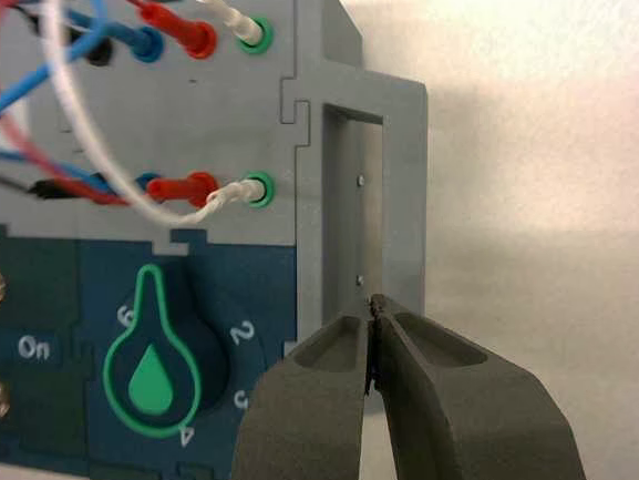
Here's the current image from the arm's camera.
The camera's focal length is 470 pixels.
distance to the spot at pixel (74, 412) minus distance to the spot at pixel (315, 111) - 46 mm
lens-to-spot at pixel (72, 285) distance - 212 mm
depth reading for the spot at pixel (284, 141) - 177 mm
